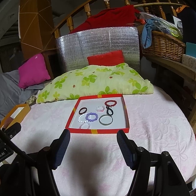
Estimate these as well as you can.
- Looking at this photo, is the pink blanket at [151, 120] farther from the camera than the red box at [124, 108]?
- Nope.
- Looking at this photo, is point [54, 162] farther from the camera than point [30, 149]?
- Nope.
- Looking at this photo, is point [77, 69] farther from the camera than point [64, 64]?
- Nope.
